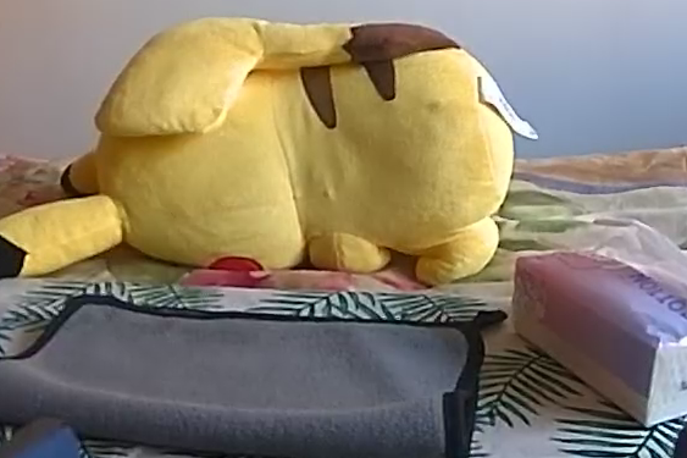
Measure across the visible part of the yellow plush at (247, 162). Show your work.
True span ≈ 21.2 cm
Edge pixels: (246, 257), (249, 20)
Apparent span = sqrt((249 - 246)^2 + (257 - 20)^2) = 237 px
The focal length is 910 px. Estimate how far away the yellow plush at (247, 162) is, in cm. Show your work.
Distance from the camera = focal length * true span / apparent span = 910 * 21.2 / 237 = 81.4 cm
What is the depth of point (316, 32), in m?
0.798
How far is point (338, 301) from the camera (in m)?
0.676
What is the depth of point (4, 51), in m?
1.900
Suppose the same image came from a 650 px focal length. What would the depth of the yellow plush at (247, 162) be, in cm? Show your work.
Distance from the camera = focal length * true span / apparent span = 650 * 21.2 / 237 = 58.1 cm
